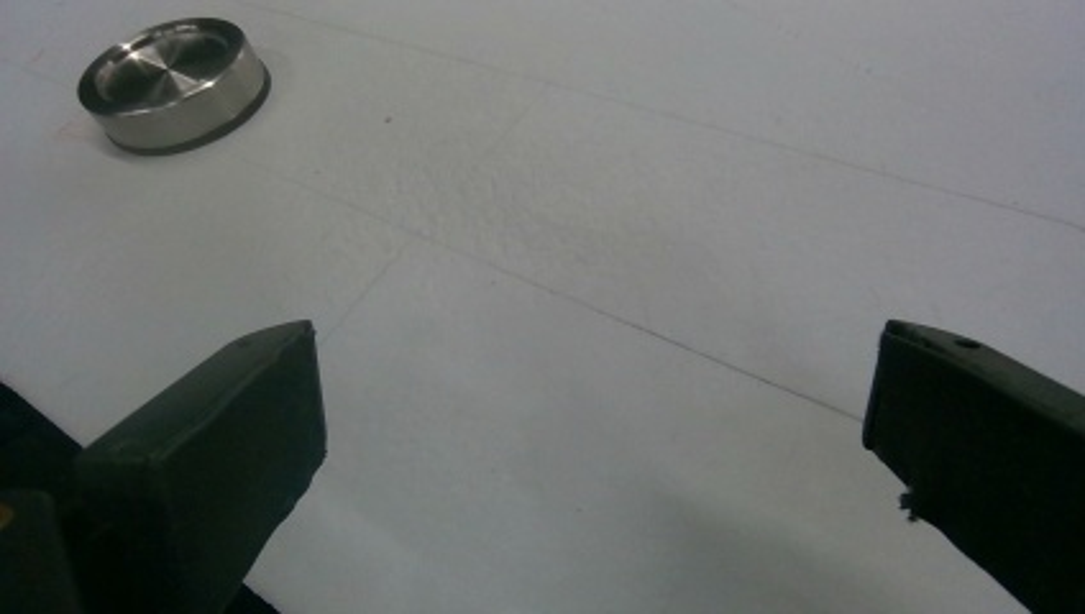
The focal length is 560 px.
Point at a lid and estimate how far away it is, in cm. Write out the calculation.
Location: (177, 85)
Edges: (100, 125), (251, 49)
Span in pixels = √((251 - 100)² + (125 - 49)²) = 169 px
True span ≈ 6.7 cm
Distance from the camera = focal length × true span / span in pixels = 560 × 6.7 / 169 = 22.2 cm
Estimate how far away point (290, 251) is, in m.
0.196
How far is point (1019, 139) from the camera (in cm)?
19.0
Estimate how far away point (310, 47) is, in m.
0.268
